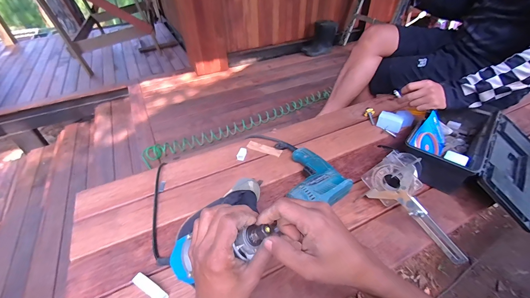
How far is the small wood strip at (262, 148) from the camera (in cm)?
69.2
